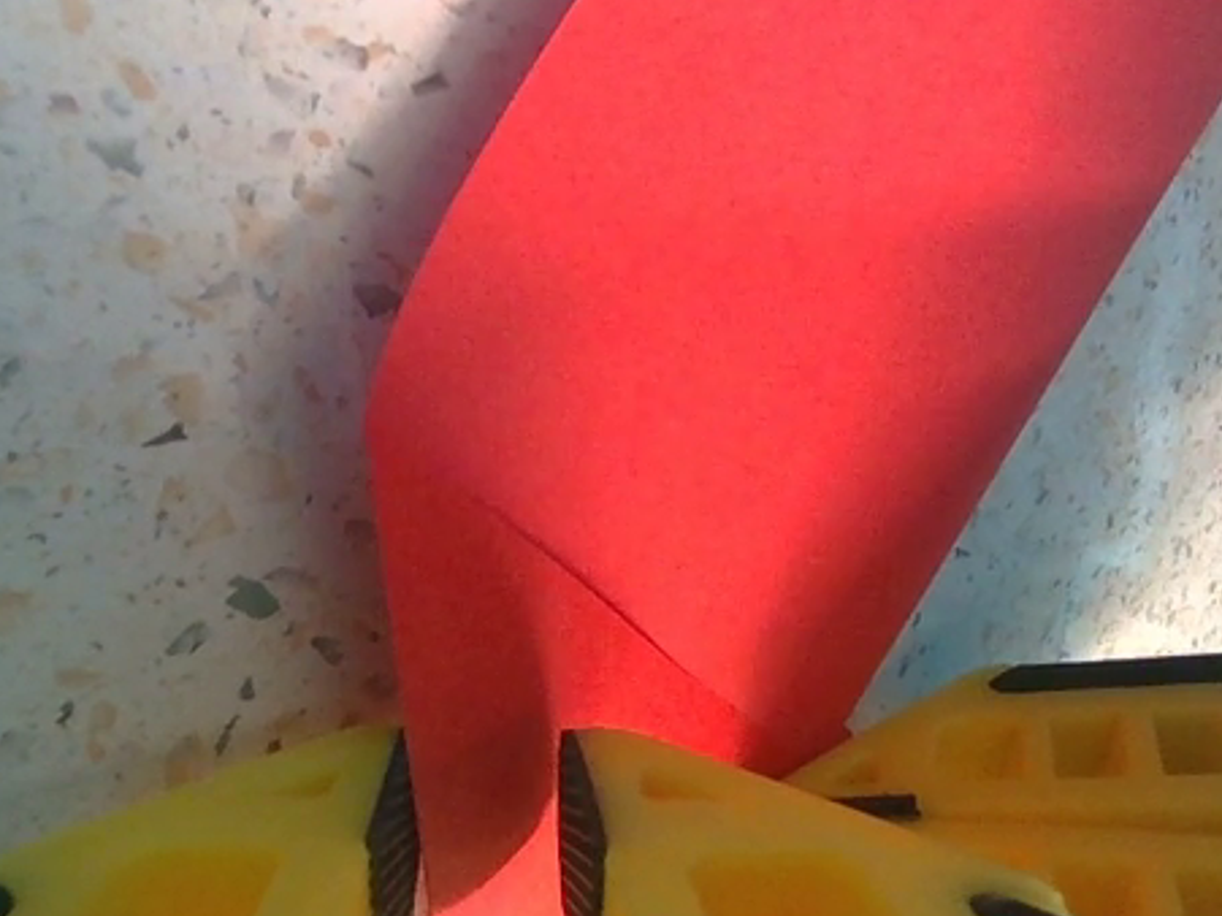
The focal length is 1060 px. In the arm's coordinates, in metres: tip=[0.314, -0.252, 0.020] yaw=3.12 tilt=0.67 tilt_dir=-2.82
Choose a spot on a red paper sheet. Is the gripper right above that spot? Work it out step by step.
Red paper sheet: pixel (784, 237)
Spot straight below the gripper: (447, 744)
Error right in the image ≈ 0.041 m
Error up in the image ≈ 0.045 m
Image right, in the arm's axes = (cos(yaw), sin(yaw)) = (cos(3.12), sin(3.12)) = (-1.000, 0.022)
Image up, in the arm's axes = (-sin(yaw), cos(yaw)) = (-0.022, -1.000)
Move = error right · image right + error up · image up = 0.041 · (-1.000, 0.022) + 0.045 · (-0.022, -1.000) = (-0.042, -0.044) m
New position = tip + move = (0.314, -0.252) + (-0.042, -0.044) = (0.272, -0.296) m
Length of the move = √((-0.042)² + (-0.044)²) = 0.061 m
Lined up (within 0.02 m)? 0.061 ≥ 0.02, so no
